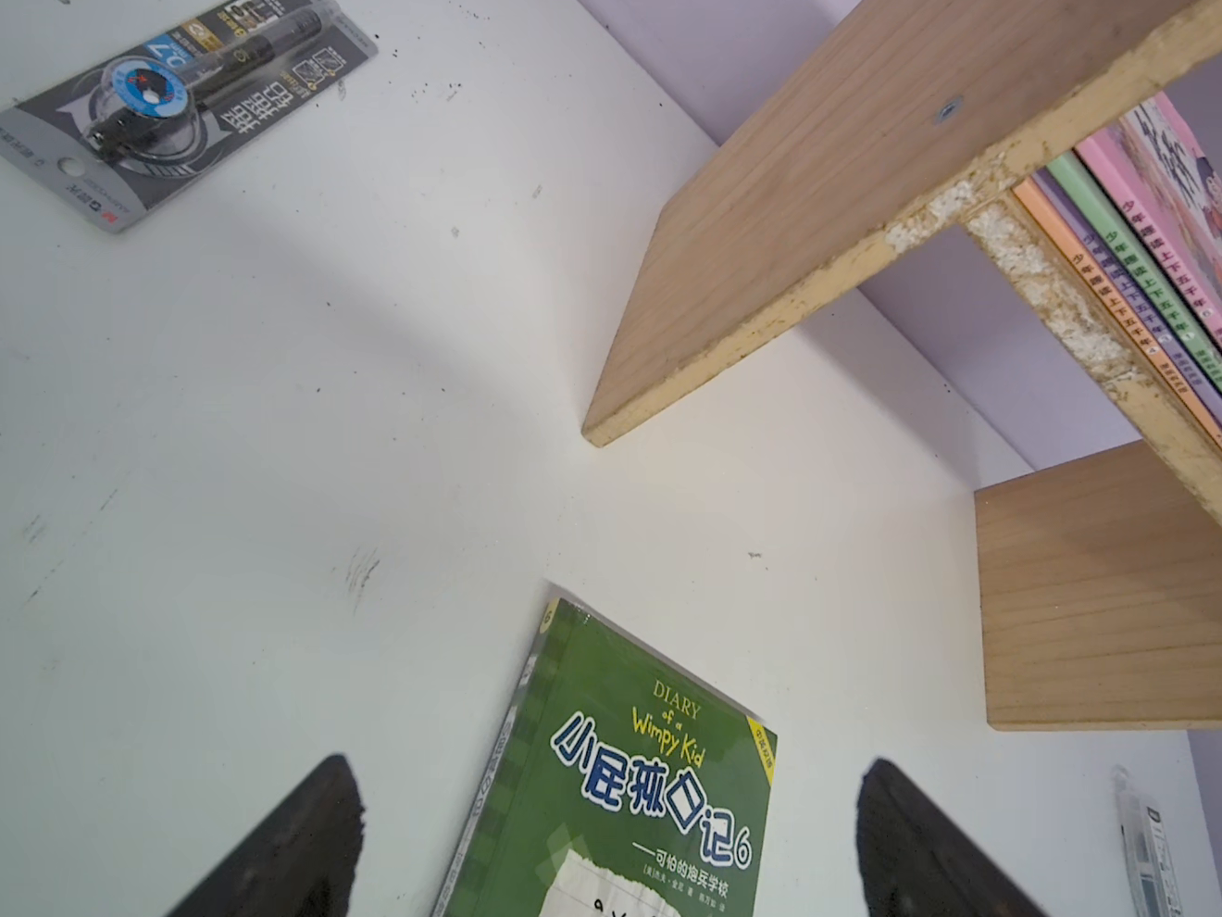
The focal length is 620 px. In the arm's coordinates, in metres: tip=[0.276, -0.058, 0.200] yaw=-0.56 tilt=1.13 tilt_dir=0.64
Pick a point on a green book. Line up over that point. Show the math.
Green book: pixel (1076, 178)
Where the gripper would land: (303, 803)
Gap right in the picture ≈ 0.116 m
Gap up in the picture ≈ 0.145 m
Picture right, in the arm's axes = (cos(yaw), sin(yaw)) = (cos(-0.56), sin(-0.56)) = (0.847, -0.531)
Picture up, in the arm's axes = (-sin(yaw), cos(yaw)) = (0.531, 0.847)
Move = gap right × picture right + gap up × picture up = 0.116 × (0.847, -0.531) + 0.145 × (0.531, 0.847) = (0.175, 0.061) m
New position = tip + move = (0.276, -0.058) + (0.175, 0.061) = (0.451, 0.003) m
Length of the move = √(0.175² + 0.061²) = 0.185 m
Lined up to begin with (within 0.02 m)? 0.185 ≥ 0.02, so no
